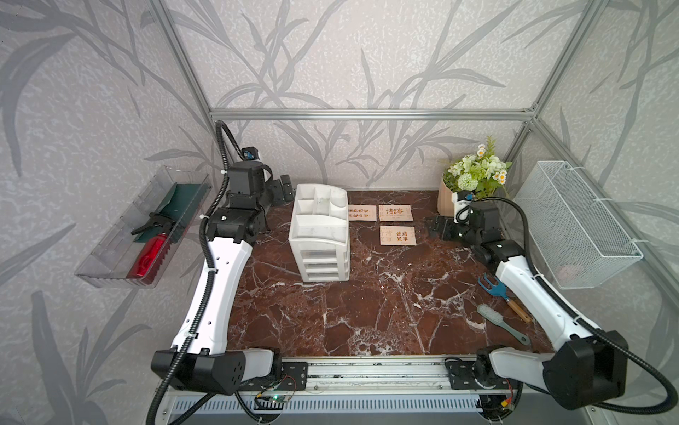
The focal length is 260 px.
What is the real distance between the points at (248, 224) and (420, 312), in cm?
65.6
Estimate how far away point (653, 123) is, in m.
0.601
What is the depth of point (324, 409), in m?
0.706
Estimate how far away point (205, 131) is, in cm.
97.1
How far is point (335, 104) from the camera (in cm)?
95.6
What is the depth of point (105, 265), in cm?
59.1
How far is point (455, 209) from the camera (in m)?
0.730
